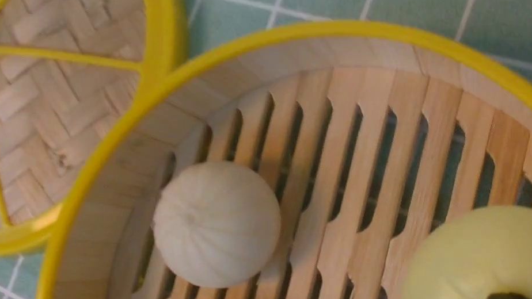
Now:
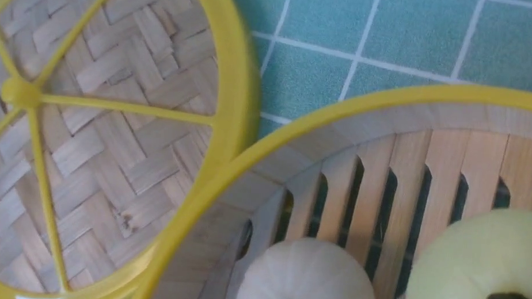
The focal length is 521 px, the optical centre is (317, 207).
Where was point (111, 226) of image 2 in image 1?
[47, 165]
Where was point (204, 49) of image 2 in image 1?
[134, 1]
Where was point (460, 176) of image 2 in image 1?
[357, 107]
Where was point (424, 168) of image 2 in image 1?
[326, 101]
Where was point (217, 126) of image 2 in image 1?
[144, 71]
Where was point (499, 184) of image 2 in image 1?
[391, 114]
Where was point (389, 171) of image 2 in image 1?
[297, 105]
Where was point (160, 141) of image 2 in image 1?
[91, 85]
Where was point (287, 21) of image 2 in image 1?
out of view
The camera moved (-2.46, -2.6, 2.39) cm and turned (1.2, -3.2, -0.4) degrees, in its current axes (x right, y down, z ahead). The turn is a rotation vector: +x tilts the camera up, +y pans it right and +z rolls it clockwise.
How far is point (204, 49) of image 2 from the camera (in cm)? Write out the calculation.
Match in image 1: (134, 1)
Lens distortion: small
With the camera's turn undone = (134, 1) rotated by (-1.2, 3.2, 0.4) degrees = (169, 16)
Disparity in x = 169 - 204 = -35 px
Pixels from centre = 169 - 317 = -148 px
Depth = (focal length * move right - pixels from centre * move ahead) / disparity = (521 * (-2.46) - (-148) * 2.39) / (-35) = (-1281.66 - (-353.72)) / (-35) = -927.94 / (-35) = 26.5 cm
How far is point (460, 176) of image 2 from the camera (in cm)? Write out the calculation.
Match in image 1: (357, 107)
Lens distortion: small
With the camera's turn undone = (357, 107) rotated by (-1.2, 3.2, 0.4) degrees = (387, 118)
Disparity in x = 387 - 460 = -73 px
Pixels from centre = 387 - 317 = 70 px
Depth = (focal length * move right - pixels from centre * move ahead) / disparity = (521 * (-2.46) - 70 * 2.39) / (-73) = (-1281.66 - 167.3) / (-73) = -1448.96 / (-73) = 19.8 cm
